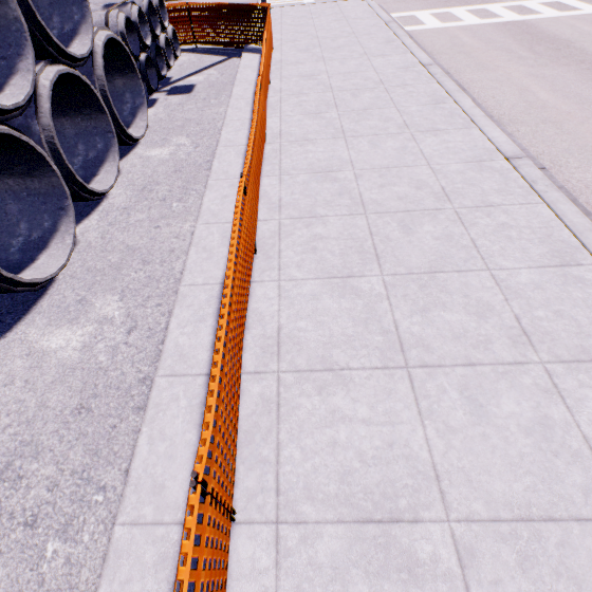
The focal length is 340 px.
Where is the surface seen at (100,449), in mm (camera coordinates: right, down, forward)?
(-1810, 1422, 3044)

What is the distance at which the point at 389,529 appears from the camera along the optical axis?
97.7 inches

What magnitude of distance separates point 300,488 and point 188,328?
2.01 m

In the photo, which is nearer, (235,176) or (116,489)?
(116,489)

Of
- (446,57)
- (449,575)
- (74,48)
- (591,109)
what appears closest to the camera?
(449,575)

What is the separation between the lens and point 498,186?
526 cm

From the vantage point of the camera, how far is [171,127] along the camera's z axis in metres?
7.77

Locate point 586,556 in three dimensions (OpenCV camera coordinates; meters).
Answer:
(1.94, 1.75, 2.36)

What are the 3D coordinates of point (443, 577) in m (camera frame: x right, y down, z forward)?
(0.98, 1.88, 2.30)

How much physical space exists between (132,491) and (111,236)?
3.86 metres

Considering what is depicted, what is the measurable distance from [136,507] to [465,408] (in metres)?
2.86

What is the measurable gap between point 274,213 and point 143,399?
10.3ft

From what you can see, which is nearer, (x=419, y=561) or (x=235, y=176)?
(x=419, y=561)

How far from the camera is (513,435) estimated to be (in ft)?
9.47

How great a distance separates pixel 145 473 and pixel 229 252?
1987 mm

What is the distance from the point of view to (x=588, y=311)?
3.68 metres

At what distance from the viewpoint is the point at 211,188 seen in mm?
5644

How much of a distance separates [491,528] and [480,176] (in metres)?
4.89

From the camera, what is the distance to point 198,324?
12.4 feet

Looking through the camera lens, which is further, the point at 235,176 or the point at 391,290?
the point at 235,176

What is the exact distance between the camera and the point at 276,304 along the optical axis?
391 centimetres

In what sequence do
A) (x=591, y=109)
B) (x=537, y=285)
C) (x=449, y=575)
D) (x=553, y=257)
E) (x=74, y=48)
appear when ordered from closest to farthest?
(x=449, y=575) < (x=537, y=285) < (x=553, y=257) < (x=74, y=48) < (x=591, y=109)

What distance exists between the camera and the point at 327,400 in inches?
124
